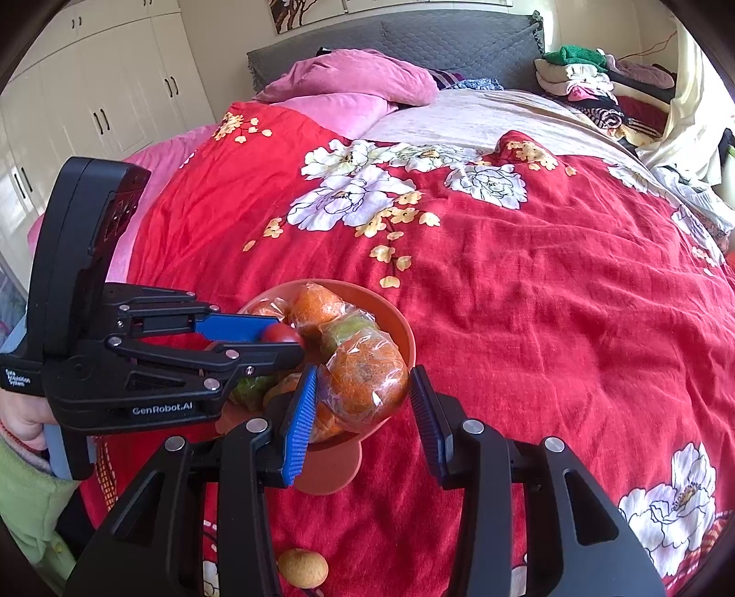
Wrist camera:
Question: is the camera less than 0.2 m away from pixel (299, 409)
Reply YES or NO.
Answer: YES.

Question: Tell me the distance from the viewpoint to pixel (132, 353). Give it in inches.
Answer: Looks like 3.6 in.

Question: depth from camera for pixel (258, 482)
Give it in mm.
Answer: I'd say 56 mm.

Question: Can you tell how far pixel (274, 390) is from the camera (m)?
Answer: The depth is 0.164 m.

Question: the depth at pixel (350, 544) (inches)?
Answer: Close to 4.3 in.

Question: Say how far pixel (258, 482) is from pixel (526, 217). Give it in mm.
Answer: Straight line: 294 mm.

